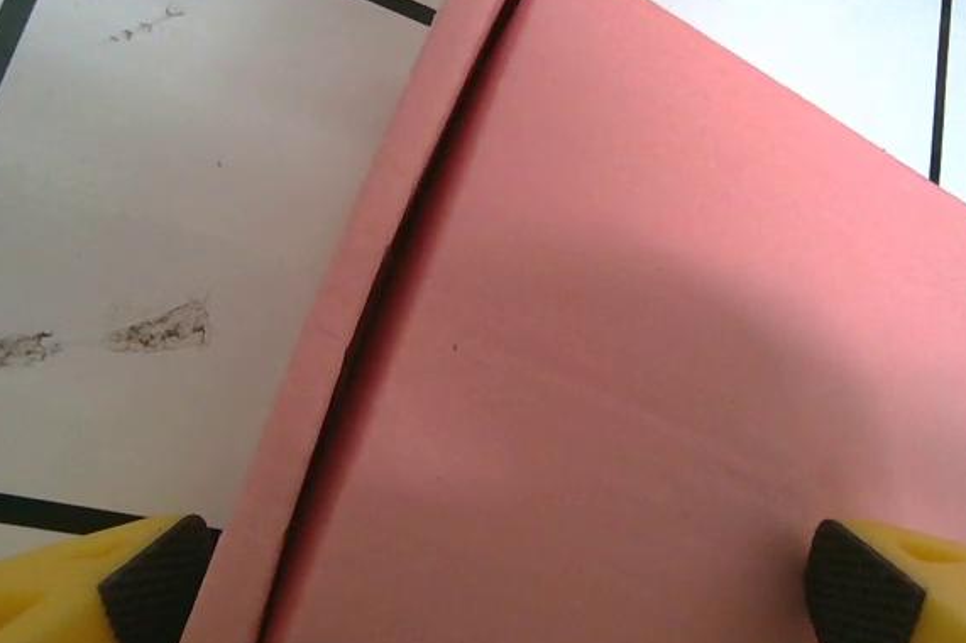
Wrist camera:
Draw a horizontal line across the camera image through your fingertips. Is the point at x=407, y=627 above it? no
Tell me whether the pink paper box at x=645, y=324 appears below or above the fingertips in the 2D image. above
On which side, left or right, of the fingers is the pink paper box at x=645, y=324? right
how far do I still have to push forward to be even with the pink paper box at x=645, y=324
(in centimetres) 1.0
